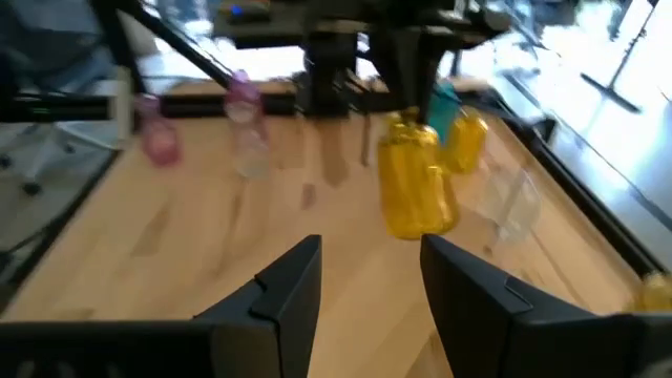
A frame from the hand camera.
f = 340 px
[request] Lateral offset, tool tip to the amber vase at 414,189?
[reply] About 4.9 centimeters to the right, I think.
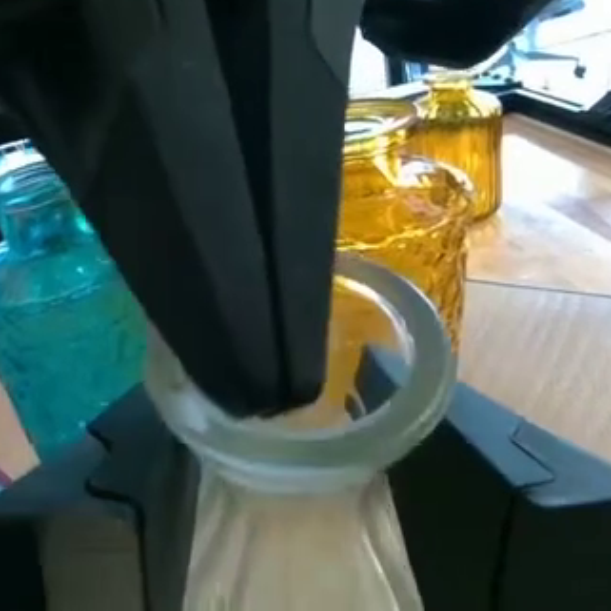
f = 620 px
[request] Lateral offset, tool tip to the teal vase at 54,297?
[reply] About 5.6 centimeters to the left, I think.
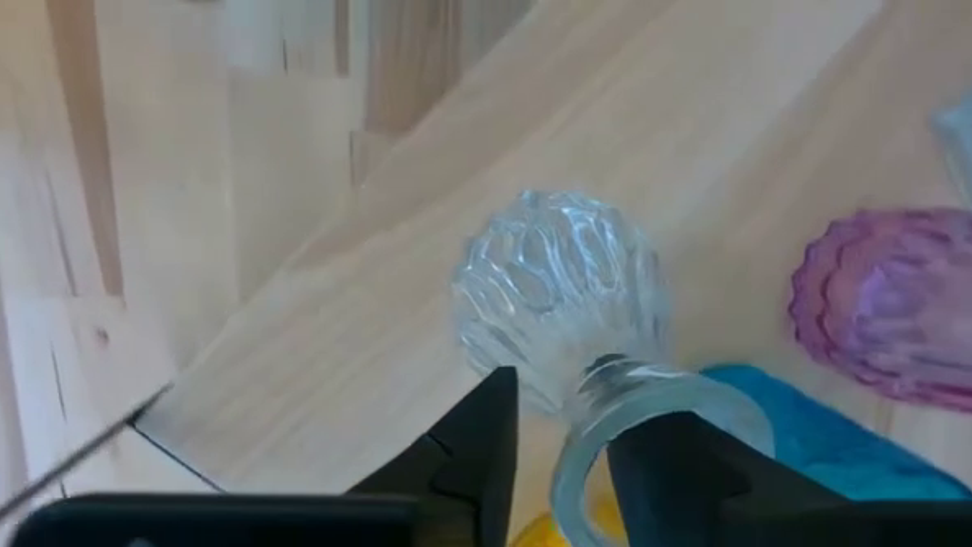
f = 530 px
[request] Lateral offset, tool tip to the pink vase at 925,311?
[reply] About 11.3 centimeters to the right, I think.
